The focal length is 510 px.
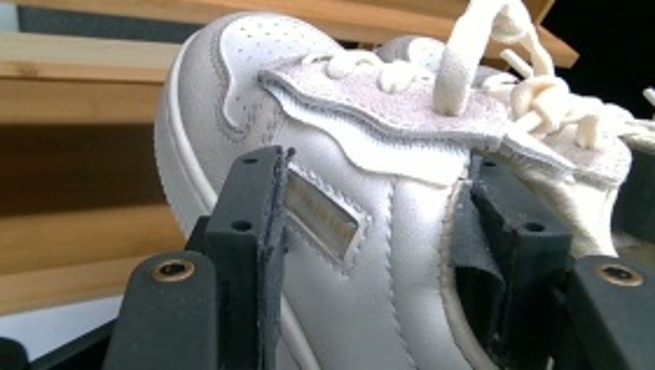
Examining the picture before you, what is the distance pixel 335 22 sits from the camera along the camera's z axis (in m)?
0.23

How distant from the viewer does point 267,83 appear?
0.12 meters

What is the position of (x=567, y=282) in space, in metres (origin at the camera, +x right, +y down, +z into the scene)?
(0.034, 0.014, 0.073)

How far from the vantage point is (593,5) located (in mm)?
1145

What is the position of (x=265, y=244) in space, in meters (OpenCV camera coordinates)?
(-0.010, 0.009, 0.078)

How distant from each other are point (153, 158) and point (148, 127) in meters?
0.04

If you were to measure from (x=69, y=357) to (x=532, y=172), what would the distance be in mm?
83

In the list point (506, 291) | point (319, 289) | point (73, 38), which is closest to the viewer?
point (506, 291)

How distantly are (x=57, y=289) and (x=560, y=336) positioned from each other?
10.90 inches

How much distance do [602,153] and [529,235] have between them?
1.86 inches

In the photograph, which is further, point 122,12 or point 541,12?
point 541,12

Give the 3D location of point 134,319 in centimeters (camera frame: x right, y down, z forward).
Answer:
(-2.3, 1.6, 6.1)

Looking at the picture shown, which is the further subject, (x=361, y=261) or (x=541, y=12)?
(x=541, y=12)

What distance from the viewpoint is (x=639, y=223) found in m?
0.14

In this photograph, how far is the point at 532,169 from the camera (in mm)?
97

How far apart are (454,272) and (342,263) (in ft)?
0.07

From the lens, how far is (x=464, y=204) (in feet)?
0.30

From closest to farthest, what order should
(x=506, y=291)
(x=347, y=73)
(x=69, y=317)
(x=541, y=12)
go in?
(x=506, y=291), (x=347, y=73), (x=69, y=317), (x=541, y=12)

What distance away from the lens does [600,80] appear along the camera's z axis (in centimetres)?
114.8

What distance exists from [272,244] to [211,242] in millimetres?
11

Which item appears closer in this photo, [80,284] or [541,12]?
[80,284]

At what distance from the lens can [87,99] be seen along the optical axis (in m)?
0.40

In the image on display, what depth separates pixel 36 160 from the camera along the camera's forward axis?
0.34 meters
